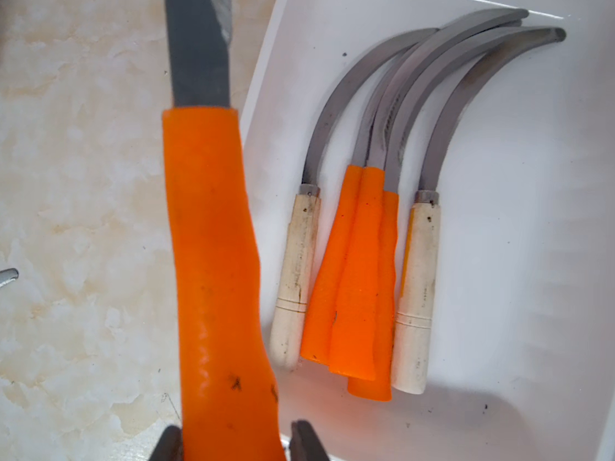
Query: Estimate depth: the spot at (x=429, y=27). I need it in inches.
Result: Looks like 13.2 inches.
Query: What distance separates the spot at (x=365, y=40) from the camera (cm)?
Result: The camera is 33.2 centimetres from the spot at (x=365, y=40).
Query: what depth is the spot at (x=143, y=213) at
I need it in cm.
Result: Roughly 31.4 centimetres.
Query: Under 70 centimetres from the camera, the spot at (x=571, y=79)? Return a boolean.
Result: true
